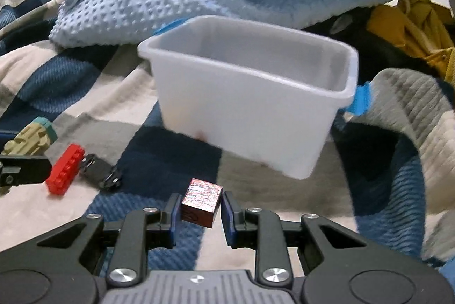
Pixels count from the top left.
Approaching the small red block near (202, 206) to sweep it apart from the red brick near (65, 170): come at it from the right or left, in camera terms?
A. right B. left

B

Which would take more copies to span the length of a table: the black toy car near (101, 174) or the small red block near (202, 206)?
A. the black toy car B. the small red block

B

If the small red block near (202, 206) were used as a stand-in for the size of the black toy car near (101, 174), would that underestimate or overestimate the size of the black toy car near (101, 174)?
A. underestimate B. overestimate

A

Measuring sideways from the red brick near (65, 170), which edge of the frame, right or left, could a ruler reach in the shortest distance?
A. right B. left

B

